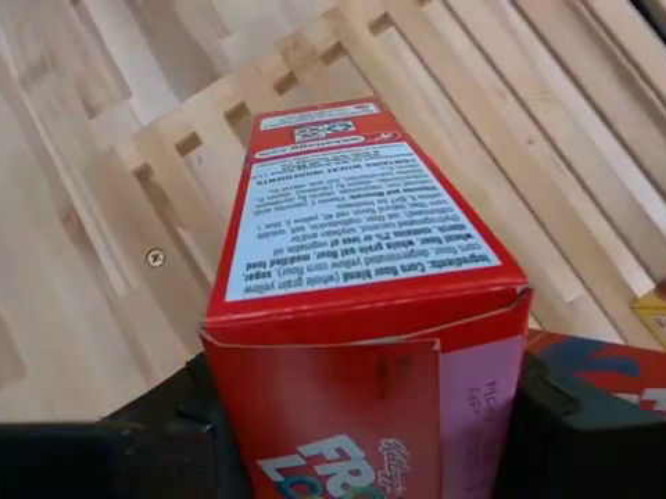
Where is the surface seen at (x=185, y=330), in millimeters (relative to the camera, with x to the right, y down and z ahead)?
(-66, 36, 196)

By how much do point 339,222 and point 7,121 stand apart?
0.43m

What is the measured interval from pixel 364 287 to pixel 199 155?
16.8 centimetres

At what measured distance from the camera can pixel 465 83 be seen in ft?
0.69

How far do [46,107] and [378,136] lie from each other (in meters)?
0.39

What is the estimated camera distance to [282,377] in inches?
2.43

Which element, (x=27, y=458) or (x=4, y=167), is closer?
(x=27, y=458)

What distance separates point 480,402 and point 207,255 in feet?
0.51

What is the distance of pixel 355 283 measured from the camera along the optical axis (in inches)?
2.43

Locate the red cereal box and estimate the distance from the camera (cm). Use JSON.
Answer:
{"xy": [364, 264], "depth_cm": 6.5}

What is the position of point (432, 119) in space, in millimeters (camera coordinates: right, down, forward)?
(46, -60, 210)

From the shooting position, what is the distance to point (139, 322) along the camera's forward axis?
0.36 meters

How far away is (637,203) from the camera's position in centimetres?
20.6

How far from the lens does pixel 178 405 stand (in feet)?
0.20

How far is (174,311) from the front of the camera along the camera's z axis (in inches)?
7.77

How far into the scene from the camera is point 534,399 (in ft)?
0.21

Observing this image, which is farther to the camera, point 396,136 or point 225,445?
point 396,136

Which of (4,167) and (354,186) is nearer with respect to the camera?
(354,186)
